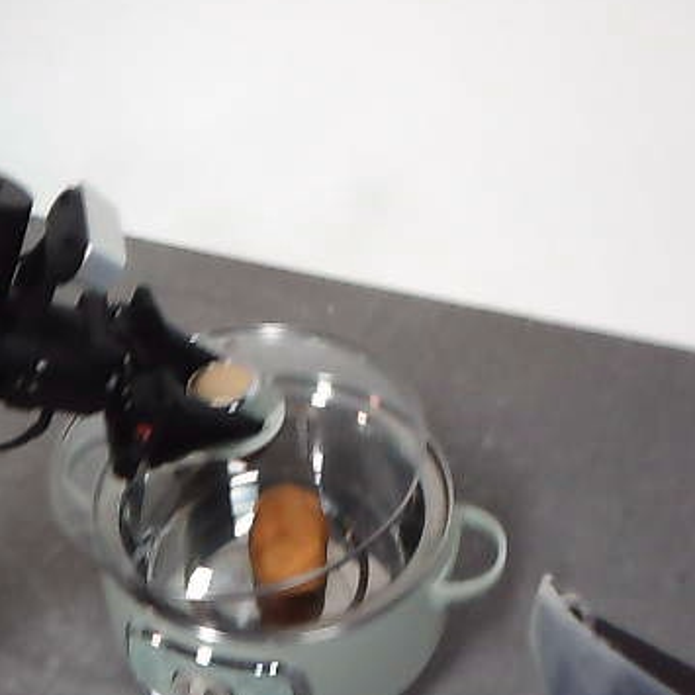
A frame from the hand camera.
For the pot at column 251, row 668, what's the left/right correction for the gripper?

right by 4 millimetres

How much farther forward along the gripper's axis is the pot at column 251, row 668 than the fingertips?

312 millimetres

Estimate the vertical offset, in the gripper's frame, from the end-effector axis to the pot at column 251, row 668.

down by 235 millimetres

